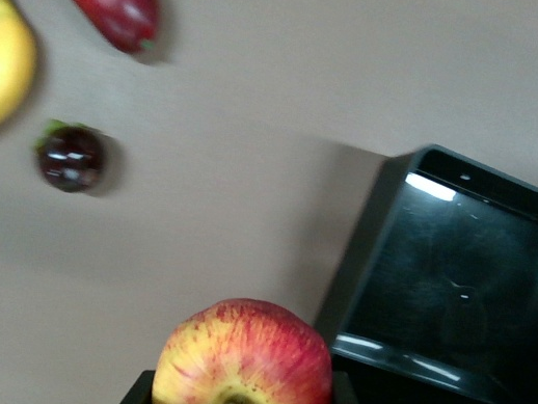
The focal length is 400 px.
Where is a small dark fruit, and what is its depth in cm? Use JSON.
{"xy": [71, 153], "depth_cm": 34.8}
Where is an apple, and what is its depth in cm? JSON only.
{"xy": [241, 383], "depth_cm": 13.3}
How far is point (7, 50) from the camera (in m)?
0.346
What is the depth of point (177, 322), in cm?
44.3
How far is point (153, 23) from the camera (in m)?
0.339
